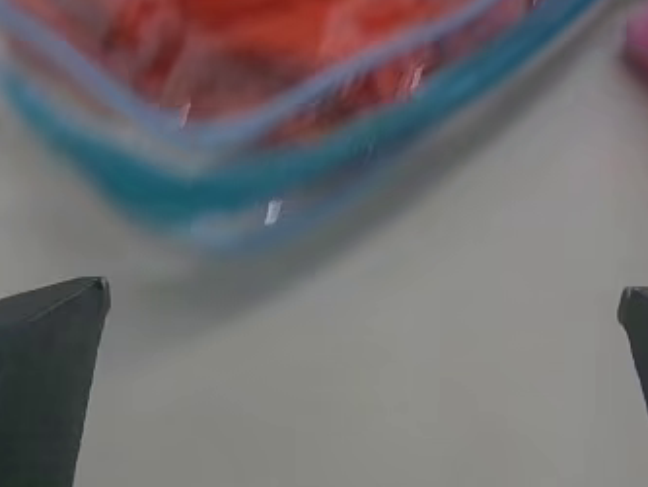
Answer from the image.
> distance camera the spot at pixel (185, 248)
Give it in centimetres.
20.2 centimetres
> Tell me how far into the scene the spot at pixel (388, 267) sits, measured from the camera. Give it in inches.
7.7 inches
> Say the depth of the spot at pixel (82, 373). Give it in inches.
3.6 inches
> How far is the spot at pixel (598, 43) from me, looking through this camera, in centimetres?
24.5 centimetres
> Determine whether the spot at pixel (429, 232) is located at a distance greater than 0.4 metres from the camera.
no
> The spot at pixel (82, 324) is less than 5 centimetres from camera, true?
no
